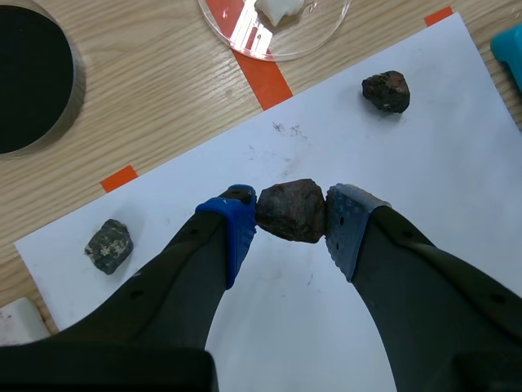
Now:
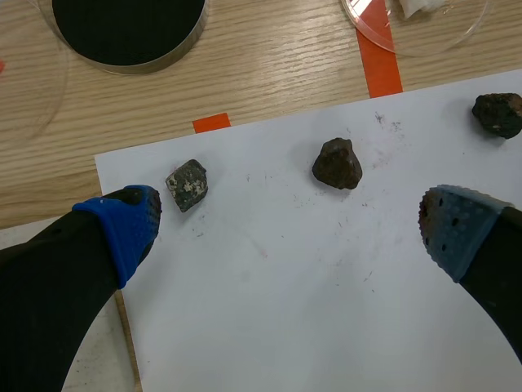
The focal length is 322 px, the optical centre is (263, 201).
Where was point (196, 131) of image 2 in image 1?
[106, 190]
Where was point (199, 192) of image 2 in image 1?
[120, 251]
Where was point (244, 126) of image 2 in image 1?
[150, 172]
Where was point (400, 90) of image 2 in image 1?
[290, 94]
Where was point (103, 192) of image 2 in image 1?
[32, 275]
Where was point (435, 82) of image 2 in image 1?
[321, 78]
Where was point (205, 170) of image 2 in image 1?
[124, 226]
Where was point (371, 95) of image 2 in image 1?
[264, 108]
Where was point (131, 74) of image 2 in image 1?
[28, 154]
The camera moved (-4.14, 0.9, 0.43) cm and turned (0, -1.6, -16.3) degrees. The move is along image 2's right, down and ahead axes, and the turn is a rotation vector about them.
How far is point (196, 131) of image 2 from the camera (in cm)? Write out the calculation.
In image 1: (106, 190)
Lens distortion: small
Without the rotation = (106, 190) rotated by (0, 1.6, 16.3) degrees = (126, 148)
Parallax in x = 126 - 196 = -70 px
Pixels from centre = 126 - 263 = -137 px
Depth = (focal length * move right - pixels from centre * move ahead) / parallax = (322 * (-4.14) - (-137) * 0.43) / (-70) = (-1333.08 - (-58.91)) / (-70) = -1274.17 / (-70) = 18.2 cm
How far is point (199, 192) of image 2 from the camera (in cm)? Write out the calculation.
In image 1: (120, 251)
Lens distortion: small
Without the rotation = (120, 251) rotated by (0, 1.6, 16.3) degrees = (122, 210)
Parallax in x = 122 - 199 = -77 px
Pixels from centre = 122 - 263 = -141 px
Depth = (focal length * move right - pixels from centre * move ahead) / parallax = (322 * (-4.14) - (-141) * 0.43) / (-77) = (-1333.08 - (-60.63)) / (-77) = -1272.45 / (-77) = 16.5 cm
